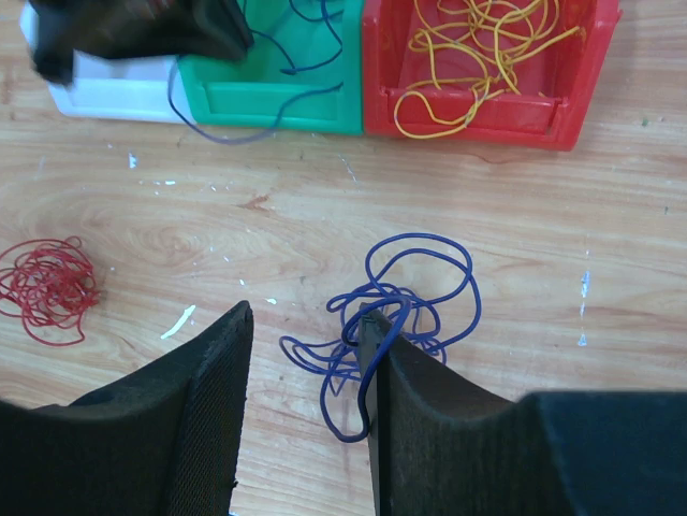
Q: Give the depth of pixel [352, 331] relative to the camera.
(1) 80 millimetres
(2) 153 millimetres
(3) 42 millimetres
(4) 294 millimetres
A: (4) 294 millimetres
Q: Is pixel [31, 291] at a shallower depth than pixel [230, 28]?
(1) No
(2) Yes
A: (1) No
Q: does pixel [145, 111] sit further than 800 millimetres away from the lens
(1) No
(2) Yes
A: (1) No
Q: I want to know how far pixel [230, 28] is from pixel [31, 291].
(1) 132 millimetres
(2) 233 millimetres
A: (2) 233 millimetres
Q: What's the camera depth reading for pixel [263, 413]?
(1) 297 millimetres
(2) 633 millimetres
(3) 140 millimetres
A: (1) 297 millimetres
